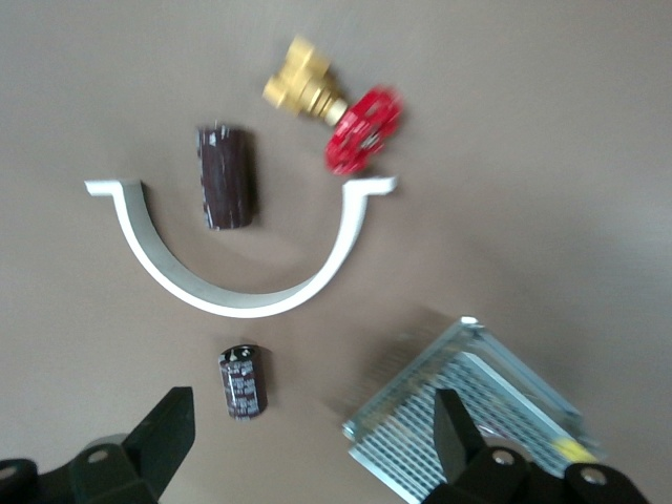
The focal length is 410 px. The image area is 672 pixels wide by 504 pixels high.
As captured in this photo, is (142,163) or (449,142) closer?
(449,142)

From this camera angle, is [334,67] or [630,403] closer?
[334,67]

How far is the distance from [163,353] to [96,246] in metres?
0.096

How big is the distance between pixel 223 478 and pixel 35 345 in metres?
0.195

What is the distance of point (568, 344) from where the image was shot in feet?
0.845

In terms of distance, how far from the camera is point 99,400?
346 mm

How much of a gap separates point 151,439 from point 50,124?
262 millimetres

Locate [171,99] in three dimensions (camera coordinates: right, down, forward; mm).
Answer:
(-108, -101, 259)

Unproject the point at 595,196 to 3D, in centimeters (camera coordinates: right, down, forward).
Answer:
(14.6, -3.4, 23.0)

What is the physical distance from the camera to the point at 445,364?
0.782 feet

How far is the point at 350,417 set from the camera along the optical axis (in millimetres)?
305

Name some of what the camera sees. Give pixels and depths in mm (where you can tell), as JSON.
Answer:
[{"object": "small black capacitor", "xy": [244, 380], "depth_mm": 282}, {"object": "metal mesh box", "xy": [478, 415]}, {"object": "white curved bracket", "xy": [244, 305], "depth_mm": 275}]

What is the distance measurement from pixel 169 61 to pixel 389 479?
30.7 cm

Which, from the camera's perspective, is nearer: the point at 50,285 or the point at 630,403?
the point at 630,403

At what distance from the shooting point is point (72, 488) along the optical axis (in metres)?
0.094

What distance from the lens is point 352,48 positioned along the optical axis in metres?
0.231

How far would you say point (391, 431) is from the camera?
0.260 m

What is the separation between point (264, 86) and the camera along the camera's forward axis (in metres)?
0.247
